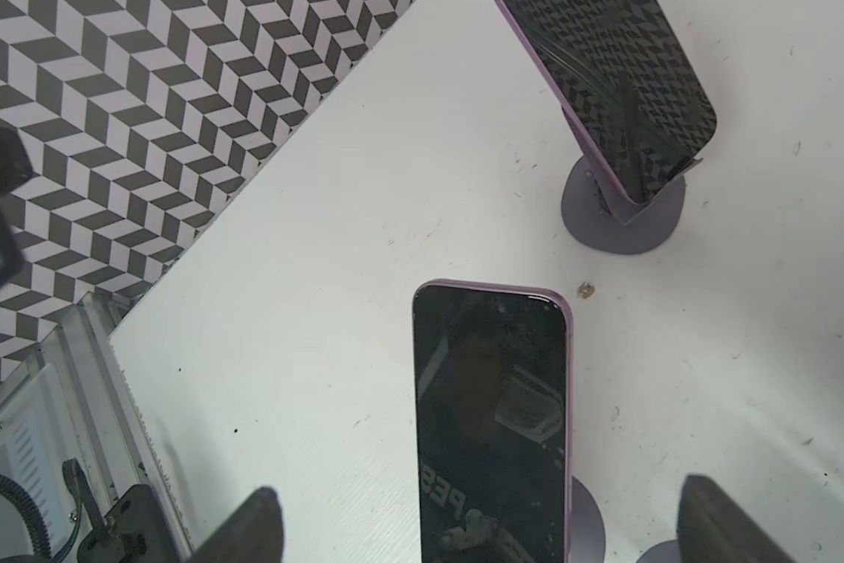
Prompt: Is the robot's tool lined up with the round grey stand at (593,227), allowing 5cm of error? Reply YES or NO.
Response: NO.

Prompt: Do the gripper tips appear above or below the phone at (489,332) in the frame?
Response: Below.

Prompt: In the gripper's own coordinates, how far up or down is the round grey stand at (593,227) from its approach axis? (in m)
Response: Down by 0.067m.

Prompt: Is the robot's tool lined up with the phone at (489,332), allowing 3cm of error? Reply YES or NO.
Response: NO.

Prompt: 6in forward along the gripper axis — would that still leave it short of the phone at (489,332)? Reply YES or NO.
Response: NO.

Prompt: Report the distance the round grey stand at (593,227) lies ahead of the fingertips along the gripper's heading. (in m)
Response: 0.252m.

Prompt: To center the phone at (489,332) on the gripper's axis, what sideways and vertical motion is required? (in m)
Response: Right by 0.018m / down by 0.044m.

